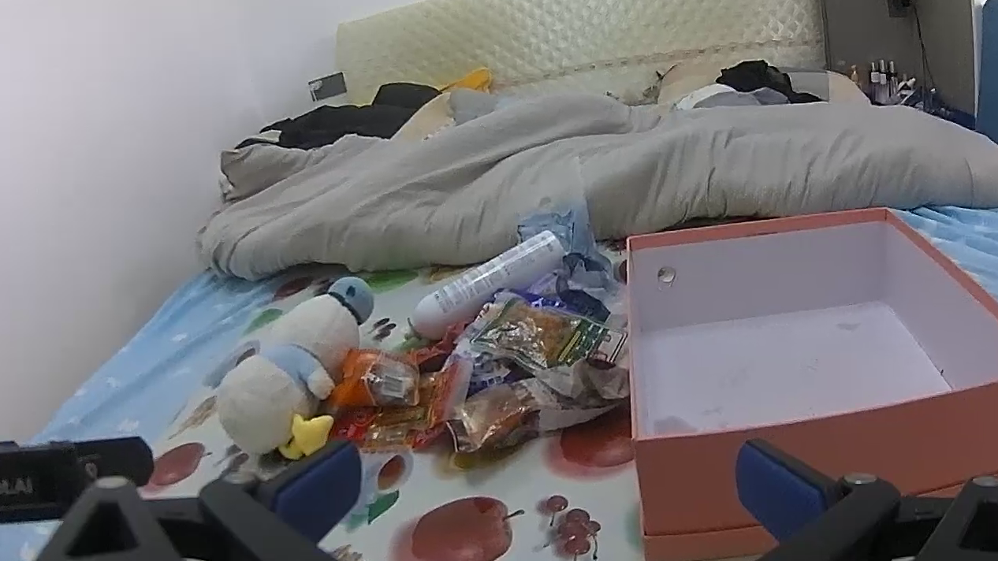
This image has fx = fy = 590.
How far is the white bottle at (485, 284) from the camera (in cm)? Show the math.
Real size ~ 22.0 cm
Endpoints: (413, 327), (559, 241)
Apparent size = sqrt((559 - 413)**2 + (327 - 241)**2) = 169 px
Depth = focal length * real size / apparent size = 590 * 22.0 / 169 = 76.8 cm
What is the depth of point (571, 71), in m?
2.013
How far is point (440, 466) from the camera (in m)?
0.536
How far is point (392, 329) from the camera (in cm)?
80.5
